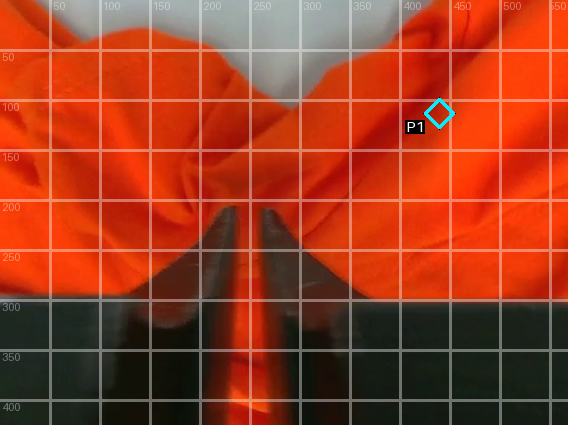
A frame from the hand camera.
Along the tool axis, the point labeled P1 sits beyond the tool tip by 4.1 cm.
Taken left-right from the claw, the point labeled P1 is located 7.0 cm to the right.
